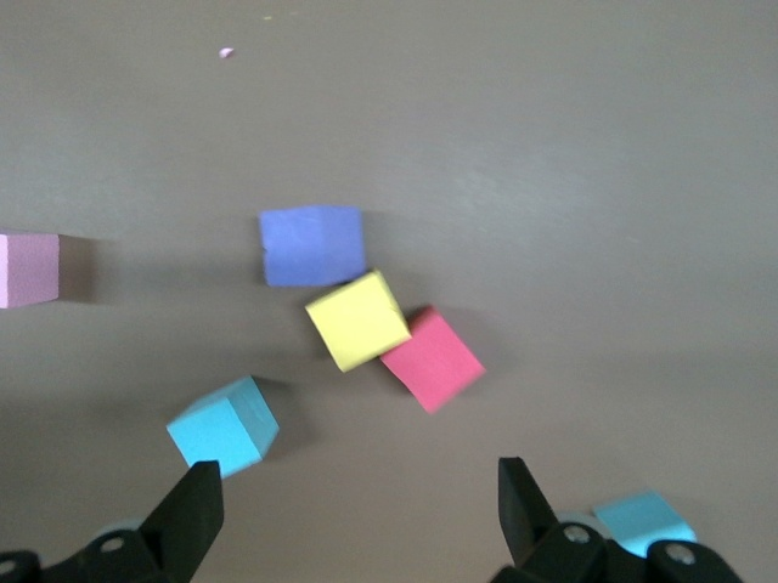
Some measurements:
Query: In the horizontal range covered by the pink block at (x=433, y=363) and the pink cube at (x=28, y=254), is the pink block at (x=433, y=363) at the right or left end?
Result: right
Query: To slide the blue cube at (x=638, y=521) toward the blue block at (x=227, y=428), which way do I push it, right or left, from the camera's view?
Result: left
Query: Is the pink cube at (x=28, y=254) closer to the right or left edge of the photo?
Result: left
Query: If someone meant to list the blue block at (x=227, y=428) and the yellow cube at (x=358, y=318) from left to right but mistakenly went right to left, which would they name first, the blue block at (x=227, y=428) or the yellow cube at (x=358, y=318)?
Result: the yellow cube
Query: If sunlight bounced off a mirror at the blue cube at (x=638, y=521) and landed on the yellow cube at (x=358, y=318), which way in the frame would the reflected light travel, right or left?
Result: left
